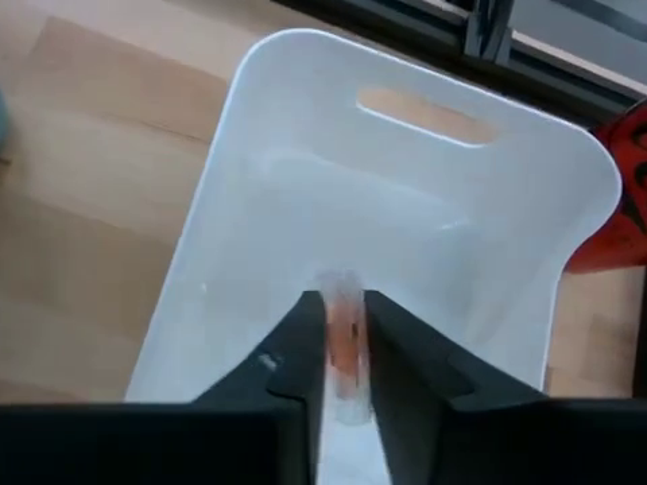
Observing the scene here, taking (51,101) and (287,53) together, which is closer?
(287,53)

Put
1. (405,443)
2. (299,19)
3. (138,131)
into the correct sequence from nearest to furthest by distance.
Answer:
(405,443), (138,131), (299,19)

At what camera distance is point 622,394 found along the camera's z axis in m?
0.228

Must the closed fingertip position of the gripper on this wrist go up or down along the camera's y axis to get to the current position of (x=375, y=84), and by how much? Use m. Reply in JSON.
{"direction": "up", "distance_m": 0.072}

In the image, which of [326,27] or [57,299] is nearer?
[57,299]

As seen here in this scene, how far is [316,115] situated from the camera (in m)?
0.180

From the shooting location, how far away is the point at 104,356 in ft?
0.605

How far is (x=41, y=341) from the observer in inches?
7.10

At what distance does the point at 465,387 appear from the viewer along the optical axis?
63 mm

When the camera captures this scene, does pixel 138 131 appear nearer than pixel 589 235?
No

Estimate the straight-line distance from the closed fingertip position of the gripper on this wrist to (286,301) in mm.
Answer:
93

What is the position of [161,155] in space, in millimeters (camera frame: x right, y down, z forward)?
(-77, -41, 205)

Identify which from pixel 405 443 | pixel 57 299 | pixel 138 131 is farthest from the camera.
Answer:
pixel 138 131

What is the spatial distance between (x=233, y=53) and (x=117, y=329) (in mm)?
145

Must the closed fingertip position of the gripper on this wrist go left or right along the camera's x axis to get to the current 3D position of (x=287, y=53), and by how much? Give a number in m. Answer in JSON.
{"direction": "left", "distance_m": 0.019}

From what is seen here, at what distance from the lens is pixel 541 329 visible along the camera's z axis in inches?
6.75

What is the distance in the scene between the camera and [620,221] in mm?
169

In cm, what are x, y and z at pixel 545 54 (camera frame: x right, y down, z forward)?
(12.0, -10.2, 23.9)

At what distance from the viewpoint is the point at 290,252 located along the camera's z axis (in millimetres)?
204

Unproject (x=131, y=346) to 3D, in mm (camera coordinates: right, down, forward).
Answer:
(-83, 45, 187)

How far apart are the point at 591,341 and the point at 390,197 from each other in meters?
0.129

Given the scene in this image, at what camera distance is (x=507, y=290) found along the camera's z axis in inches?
7.37

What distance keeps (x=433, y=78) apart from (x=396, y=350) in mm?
107

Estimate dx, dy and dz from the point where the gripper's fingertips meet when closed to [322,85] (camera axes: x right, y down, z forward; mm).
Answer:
(-8, -74, 49)

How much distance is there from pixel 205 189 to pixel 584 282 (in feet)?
0.676

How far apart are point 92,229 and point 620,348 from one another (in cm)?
26.8

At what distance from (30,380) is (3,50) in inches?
5.94
